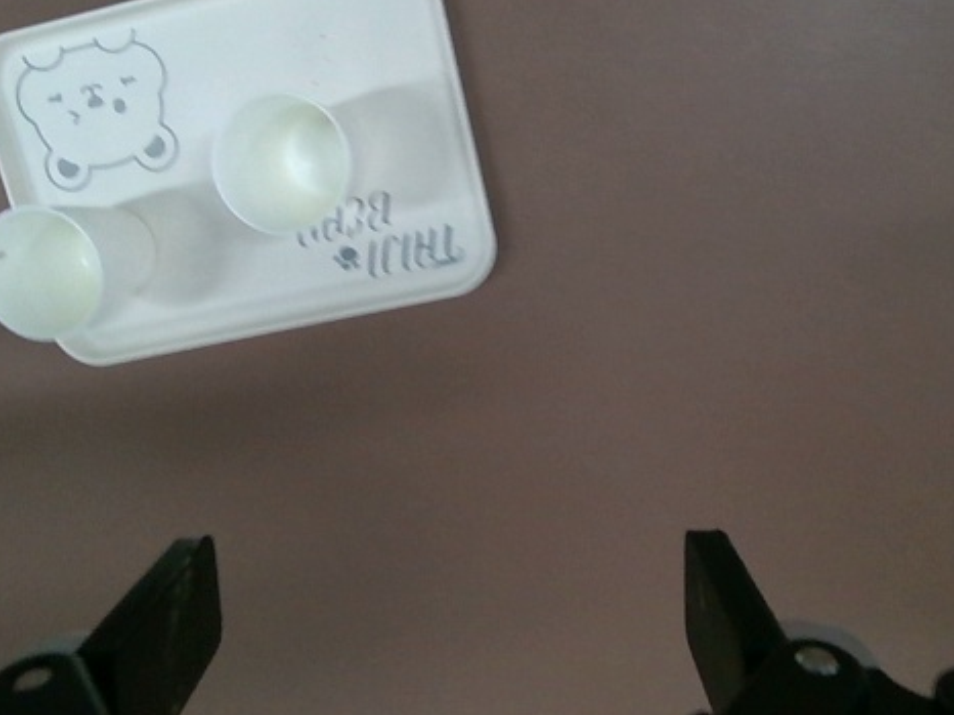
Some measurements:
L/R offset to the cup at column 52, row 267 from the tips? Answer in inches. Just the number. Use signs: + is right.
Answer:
-9.8
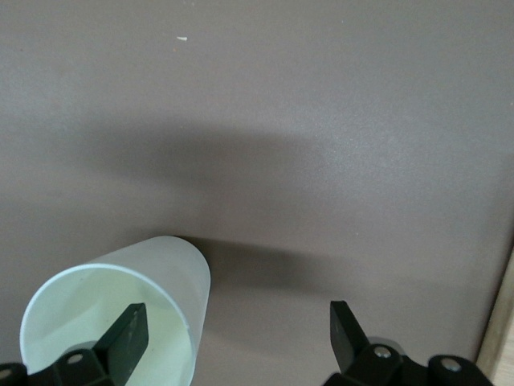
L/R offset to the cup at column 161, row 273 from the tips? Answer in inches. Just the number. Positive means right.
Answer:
-1.3
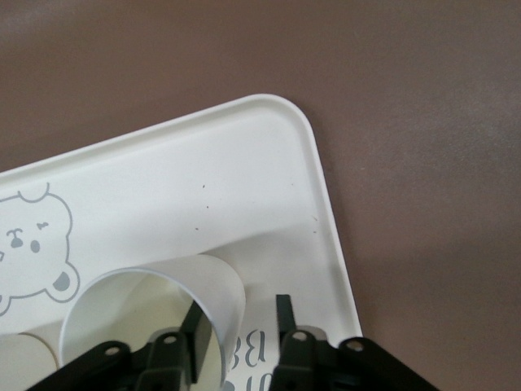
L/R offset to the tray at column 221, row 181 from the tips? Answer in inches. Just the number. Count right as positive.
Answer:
-0.6
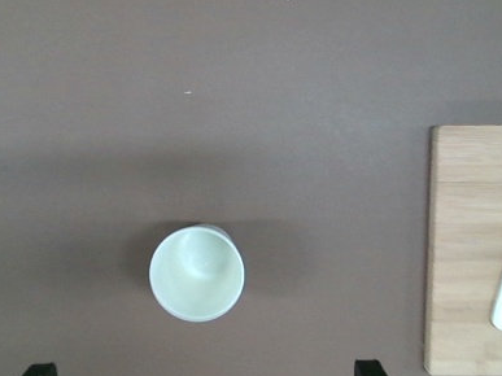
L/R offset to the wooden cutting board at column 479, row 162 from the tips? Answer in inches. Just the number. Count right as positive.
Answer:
9.1
